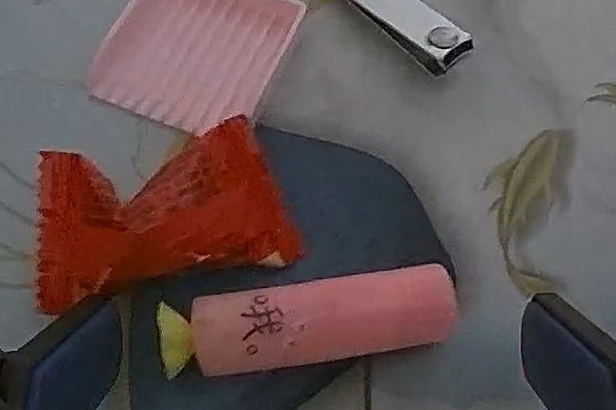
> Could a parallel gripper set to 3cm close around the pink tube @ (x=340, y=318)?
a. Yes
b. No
a
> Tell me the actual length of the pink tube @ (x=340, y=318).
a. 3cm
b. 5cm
b
